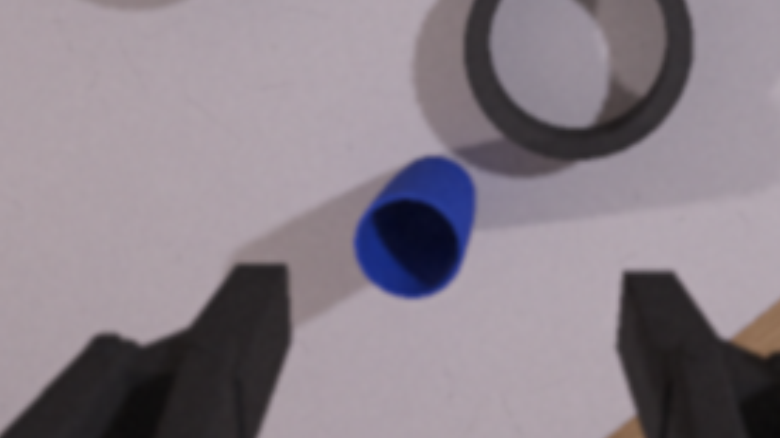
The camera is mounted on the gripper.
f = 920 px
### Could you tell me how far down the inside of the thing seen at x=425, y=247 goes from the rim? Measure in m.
about 0.06 m

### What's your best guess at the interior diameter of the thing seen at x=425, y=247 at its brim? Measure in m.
about 0.04 m

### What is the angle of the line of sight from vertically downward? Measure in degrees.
about 22°

